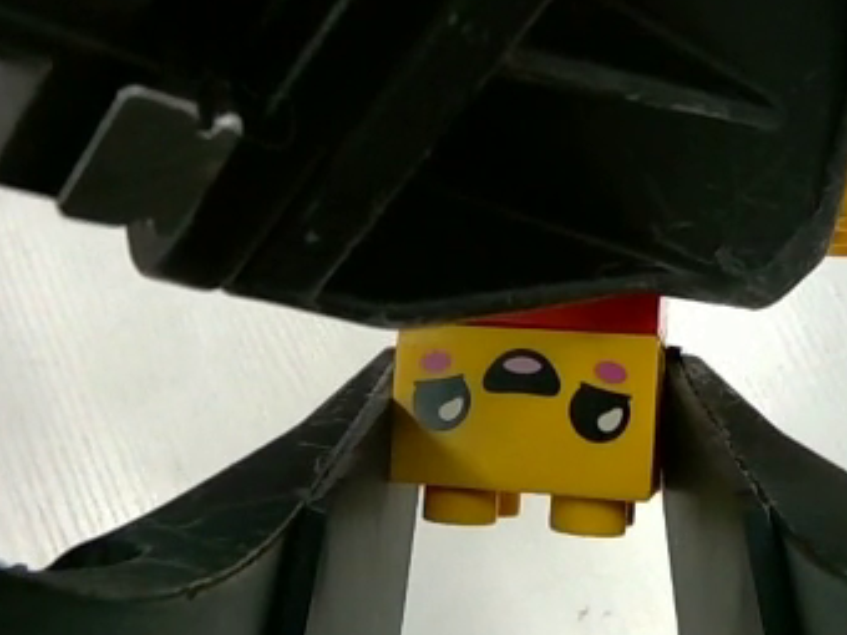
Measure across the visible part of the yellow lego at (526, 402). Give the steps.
Real size: about 1.9 cm
Endpoints: (522, 491), (531, 330)
Size in pixels = sqrt((531 - 522)^2 + (491 - 330)^2) = 161 px
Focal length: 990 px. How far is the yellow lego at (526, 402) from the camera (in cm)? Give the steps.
Distance from the camera = focal length * real size / size in pixels = 990 * 1.9 / 161 = 11.7 cm
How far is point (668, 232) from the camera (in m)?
0.101
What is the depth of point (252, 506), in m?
0.086
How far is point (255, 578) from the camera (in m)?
0.068
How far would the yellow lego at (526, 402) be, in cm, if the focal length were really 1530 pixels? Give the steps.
Distance from the camera = focal length * real size / size in pixels = 1530 * 1.9 / 161 = 18.1 cm
